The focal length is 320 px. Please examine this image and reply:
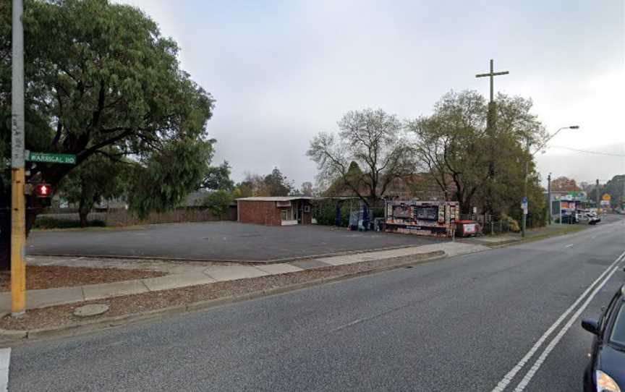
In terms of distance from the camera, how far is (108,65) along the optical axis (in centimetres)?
803

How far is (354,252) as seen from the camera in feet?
52.0

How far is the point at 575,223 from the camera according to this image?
51.0 metres

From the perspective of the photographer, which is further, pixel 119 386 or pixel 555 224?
pixel 555 224

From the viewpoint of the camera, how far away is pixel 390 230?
2806 cm

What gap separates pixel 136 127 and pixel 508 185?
1019 inches

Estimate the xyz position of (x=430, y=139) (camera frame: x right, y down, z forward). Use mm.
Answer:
(9074, -4383, 25078)

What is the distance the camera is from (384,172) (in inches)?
1185

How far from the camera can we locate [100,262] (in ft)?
42.8

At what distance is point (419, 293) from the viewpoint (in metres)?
8.48

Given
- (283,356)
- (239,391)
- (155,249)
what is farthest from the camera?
(155,249)

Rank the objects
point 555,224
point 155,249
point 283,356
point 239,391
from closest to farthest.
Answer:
point 239,391, point 283,356, point 155,249, point 555,224

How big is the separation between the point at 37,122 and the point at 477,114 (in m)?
25.7

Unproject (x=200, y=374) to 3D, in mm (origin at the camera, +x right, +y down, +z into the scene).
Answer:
(-1492, 2365, 4309)

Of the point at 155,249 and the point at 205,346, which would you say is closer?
the point at 205,346

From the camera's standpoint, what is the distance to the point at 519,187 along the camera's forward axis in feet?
84.3

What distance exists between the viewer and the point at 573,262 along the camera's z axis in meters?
14.2

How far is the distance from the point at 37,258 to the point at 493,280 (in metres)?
17.8

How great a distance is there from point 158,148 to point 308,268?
6.58 metres

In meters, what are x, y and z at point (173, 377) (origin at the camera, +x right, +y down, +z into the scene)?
(-1.80, 2.36, 4.23)

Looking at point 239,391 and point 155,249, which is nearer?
point 239,391

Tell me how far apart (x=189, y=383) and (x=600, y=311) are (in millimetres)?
8606

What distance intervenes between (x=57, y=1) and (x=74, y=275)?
776cm
